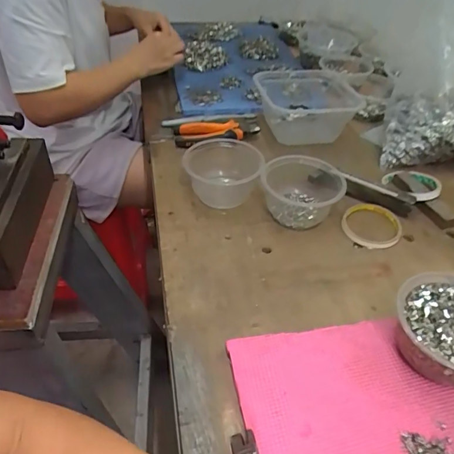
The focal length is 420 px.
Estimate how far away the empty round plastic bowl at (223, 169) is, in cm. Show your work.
Edges: (182, 163), (264, 163)
Real size ≈ 12.4 cm
Apparent size = 264 - 182 = 82 px
Distance from the camera = focal length * real size / apparent size = 420 * 12.4 / 82 = 63.5 cm
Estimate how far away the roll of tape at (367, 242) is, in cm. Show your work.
Edges: (341, 225), (401, 225)
Real size ≈ 8.7 cm
Apparent size = 401 - 341 = 60 px
Distance from the camera = focal length * real size / apparent size = 420 * 8.7 / 60 = 60.9 cm
